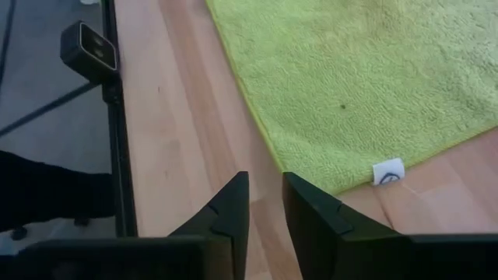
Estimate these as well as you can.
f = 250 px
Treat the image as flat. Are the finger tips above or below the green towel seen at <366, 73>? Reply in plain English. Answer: In the image, the finger tips are below the green towel seen at <366, 73>.
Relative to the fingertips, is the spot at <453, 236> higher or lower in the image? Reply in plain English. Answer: The spot at <453, 236> is lower in the image.
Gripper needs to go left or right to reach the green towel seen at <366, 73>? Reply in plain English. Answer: To grasp the green towel seen at <366, 73>, the jaws have to slide right.
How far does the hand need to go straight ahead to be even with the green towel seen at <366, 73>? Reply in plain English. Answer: The axial distance from the jaws to the green towel seen at <366, 73> is 0.108 meters.
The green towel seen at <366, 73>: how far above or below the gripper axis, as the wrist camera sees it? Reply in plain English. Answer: In the eye-in-hand camera, the up/down gap between the gripper's aim and the green towel seen at <366, 73> is 0.034 meters up.
